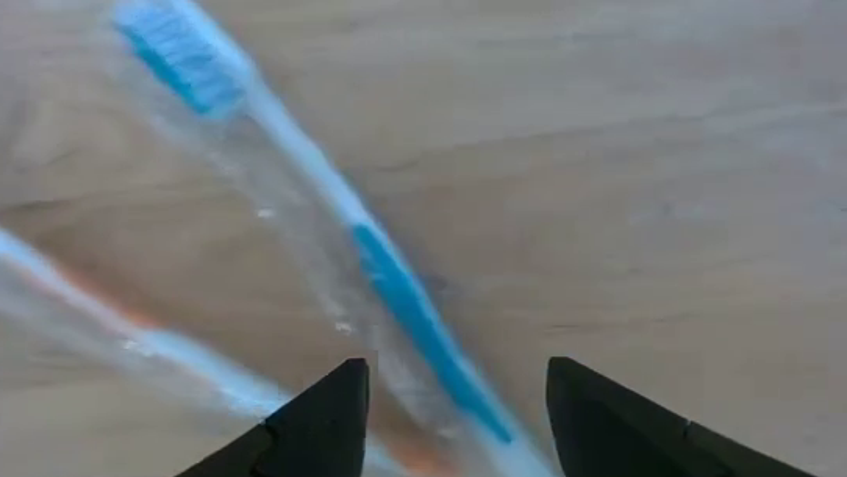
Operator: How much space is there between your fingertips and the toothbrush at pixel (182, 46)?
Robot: 10.2 cm.
